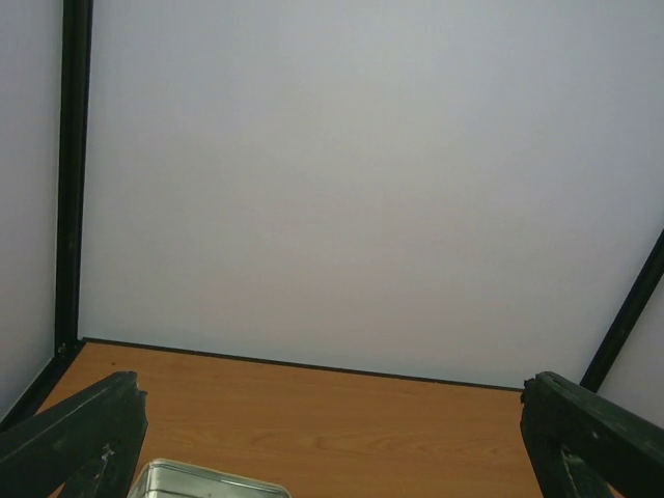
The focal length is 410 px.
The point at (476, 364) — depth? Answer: Approx. 966 mm
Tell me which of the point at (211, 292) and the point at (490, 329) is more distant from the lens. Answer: The point at (490, 329)
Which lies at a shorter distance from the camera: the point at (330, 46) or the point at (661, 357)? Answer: The point at (330, 46)
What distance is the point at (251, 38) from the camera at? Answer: Approx. 649 mm
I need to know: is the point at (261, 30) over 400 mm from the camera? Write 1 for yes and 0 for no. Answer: 1
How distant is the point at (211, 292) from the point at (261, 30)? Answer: Approx. 478 mm
